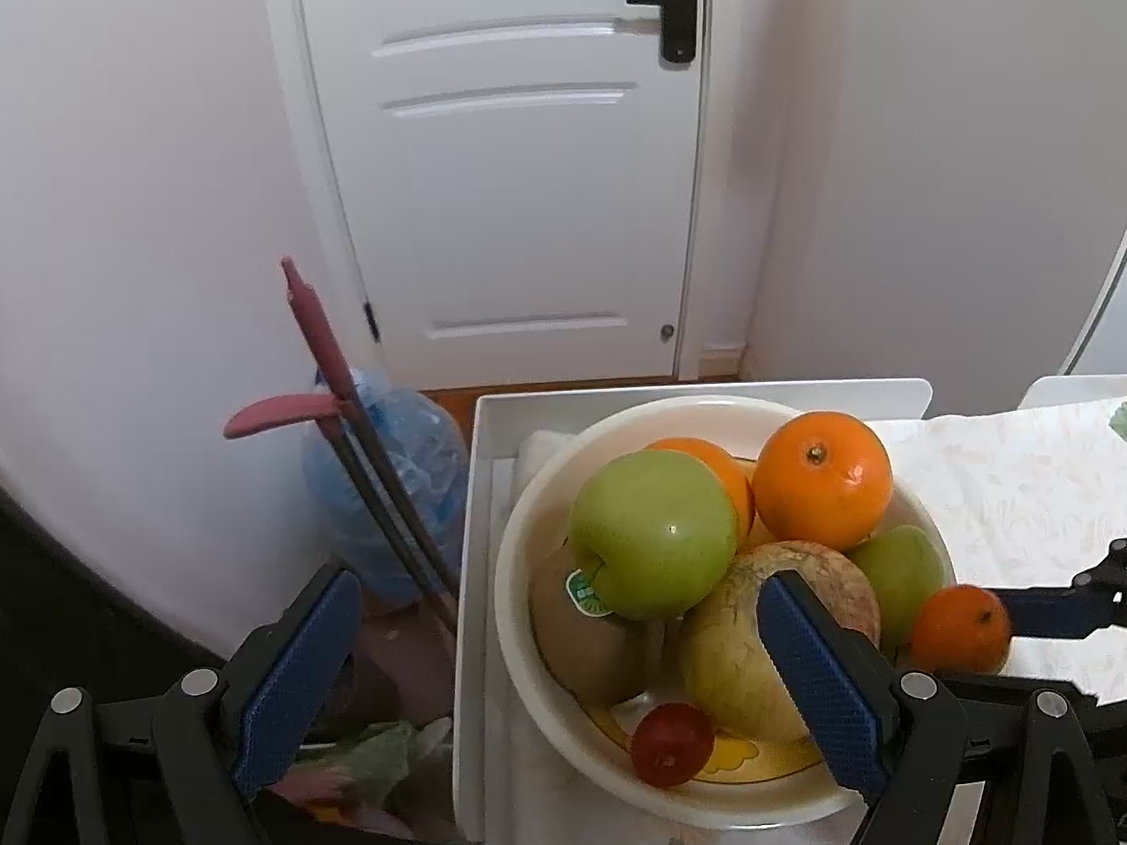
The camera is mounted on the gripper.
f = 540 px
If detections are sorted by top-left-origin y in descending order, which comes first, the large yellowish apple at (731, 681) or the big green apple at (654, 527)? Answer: the large yellowish apple
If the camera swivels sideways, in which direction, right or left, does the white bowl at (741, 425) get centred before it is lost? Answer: right
